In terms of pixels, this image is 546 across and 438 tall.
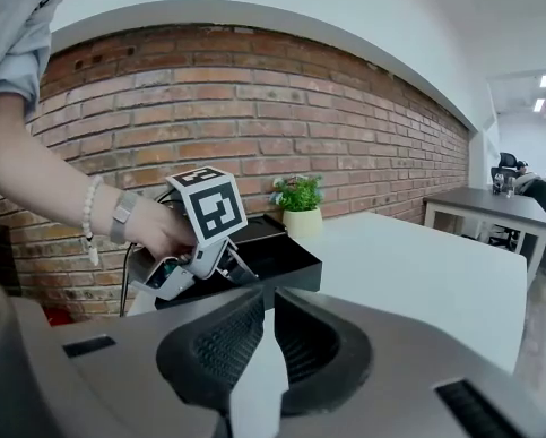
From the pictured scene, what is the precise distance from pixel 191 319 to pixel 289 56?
2.433 feet

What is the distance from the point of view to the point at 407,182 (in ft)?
2.768

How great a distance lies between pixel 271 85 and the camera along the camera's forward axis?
467 mm

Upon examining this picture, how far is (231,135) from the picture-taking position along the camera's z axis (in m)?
0.466

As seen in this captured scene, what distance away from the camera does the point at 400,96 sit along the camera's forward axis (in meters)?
0.694

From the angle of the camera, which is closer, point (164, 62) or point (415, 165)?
point (164, 62)

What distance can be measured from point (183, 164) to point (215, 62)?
340 millimetres

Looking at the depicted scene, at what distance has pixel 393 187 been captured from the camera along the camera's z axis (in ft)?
2.605

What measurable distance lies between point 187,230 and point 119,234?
0.085 m

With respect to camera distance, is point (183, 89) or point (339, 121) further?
point (339, 121)

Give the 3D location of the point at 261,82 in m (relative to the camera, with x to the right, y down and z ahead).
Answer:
(-0.035, -0.441, 0.453)

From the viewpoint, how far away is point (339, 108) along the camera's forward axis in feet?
1.885

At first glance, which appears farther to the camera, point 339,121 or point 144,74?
point 339,121

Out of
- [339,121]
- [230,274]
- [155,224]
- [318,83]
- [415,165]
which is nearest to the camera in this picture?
[155,224]

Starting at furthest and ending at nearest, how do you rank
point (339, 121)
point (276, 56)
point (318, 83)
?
point (339, 121), point (318, 83), point (276, 56)

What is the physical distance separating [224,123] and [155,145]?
0.212m

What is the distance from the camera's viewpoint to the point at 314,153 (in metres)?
0.579

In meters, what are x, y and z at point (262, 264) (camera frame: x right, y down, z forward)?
(-0.022, 0.098, 0.367)

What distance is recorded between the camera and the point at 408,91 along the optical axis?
28.04 inches

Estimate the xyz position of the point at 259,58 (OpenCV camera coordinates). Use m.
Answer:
(-0.042, -0.531, 0.427)

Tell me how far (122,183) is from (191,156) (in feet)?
0.730

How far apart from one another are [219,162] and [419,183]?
1.202m

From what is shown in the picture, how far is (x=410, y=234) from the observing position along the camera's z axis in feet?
1.509
